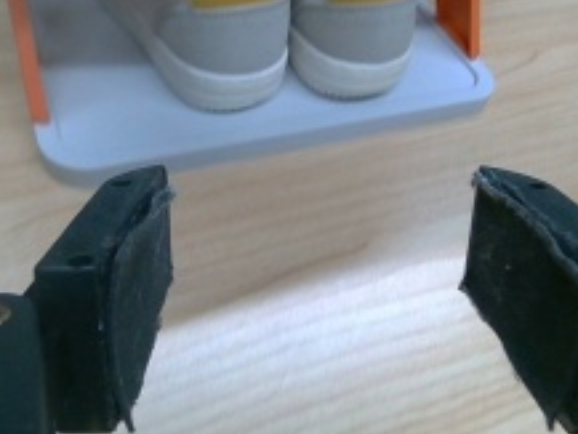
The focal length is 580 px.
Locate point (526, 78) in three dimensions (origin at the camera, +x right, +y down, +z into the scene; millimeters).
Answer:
(143, -84, 349)

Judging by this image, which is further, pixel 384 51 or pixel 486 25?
pixel 486 25

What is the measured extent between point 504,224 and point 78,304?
64mm

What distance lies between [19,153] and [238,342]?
12.6 centimetres

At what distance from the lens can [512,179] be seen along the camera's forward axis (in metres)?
0.095

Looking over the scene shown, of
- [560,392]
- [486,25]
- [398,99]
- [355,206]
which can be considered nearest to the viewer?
[560,392]

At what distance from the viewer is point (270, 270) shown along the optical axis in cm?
23.6

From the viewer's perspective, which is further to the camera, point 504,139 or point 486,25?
point 486,25

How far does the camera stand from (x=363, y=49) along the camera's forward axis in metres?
0.265

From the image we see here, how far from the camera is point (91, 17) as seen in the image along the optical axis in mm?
293

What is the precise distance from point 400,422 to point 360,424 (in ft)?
0.048

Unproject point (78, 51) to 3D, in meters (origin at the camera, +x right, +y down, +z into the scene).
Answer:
(-0.104, -0.081, 0.276)

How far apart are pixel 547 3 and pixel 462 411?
1.047ft

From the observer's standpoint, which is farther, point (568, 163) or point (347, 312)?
point (568, 163)

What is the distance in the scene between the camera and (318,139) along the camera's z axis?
0.279m

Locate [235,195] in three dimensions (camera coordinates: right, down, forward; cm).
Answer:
(-2.4, -1.0, 25.4)

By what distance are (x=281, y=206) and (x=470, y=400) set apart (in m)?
0.107

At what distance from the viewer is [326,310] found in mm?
230

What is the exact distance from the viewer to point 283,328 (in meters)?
0.222

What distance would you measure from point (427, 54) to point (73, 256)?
0.962 ft

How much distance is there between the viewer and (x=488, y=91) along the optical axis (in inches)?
12.35

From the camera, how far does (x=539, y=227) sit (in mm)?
84

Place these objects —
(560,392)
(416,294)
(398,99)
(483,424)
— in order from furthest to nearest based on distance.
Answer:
(398,99), (416,294), (483,424), (560,392)
